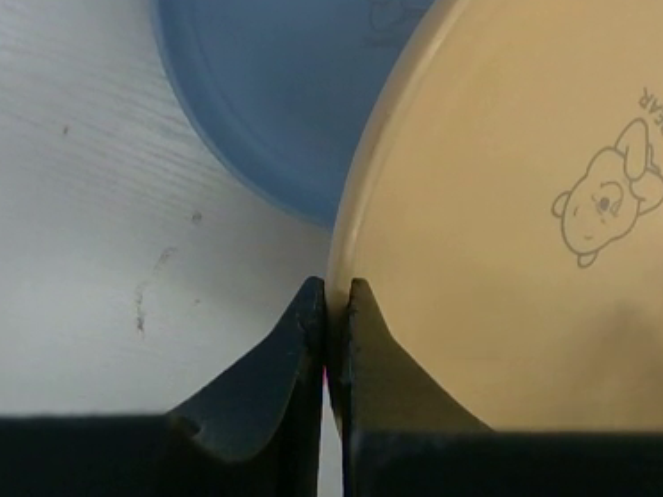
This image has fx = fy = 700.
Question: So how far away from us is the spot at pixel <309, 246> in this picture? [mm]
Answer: 311 millimetres

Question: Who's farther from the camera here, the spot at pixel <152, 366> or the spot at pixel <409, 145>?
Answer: The spot at pixel <152, 366>

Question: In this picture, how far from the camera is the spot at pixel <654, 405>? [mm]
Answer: 223 millimetres

